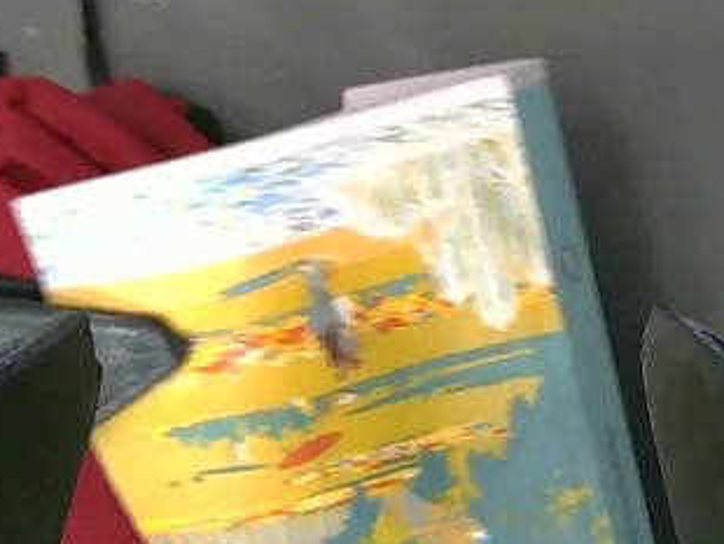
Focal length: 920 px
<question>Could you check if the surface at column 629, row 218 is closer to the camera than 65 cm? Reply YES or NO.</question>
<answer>YES.</answer>
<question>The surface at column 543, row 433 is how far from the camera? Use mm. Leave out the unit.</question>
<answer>238</answer>
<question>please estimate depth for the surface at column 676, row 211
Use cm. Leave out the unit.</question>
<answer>29.8</answer>
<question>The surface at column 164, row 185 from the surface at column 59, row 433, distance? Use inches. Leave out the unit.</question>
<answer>4.1</answer>
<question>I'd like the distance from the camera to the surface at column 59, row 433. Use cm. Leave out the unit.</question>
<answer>13.2</answer>
